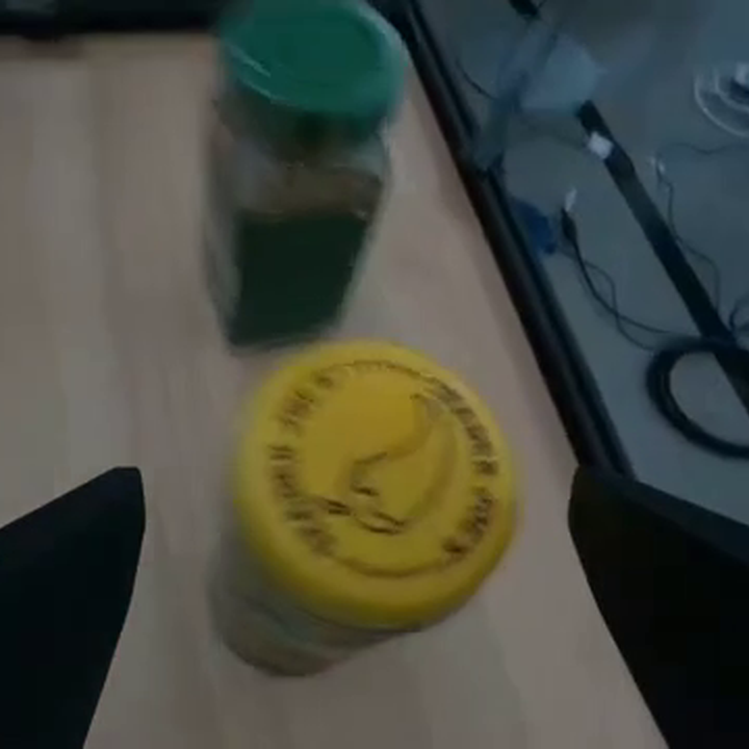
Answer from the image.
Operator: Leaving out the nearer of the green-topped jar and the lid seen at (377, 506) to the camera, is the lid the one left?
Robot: no
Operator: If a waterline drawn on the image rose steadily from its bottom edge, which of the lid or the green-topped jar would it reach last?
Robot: the green-topped jar
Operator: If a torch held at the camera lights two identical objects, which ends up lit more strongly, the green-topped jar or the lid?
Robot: the lid
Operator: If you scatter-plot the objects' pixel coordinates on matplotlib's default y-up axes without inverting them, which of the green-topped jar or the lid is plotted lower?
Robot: the green-topped jar
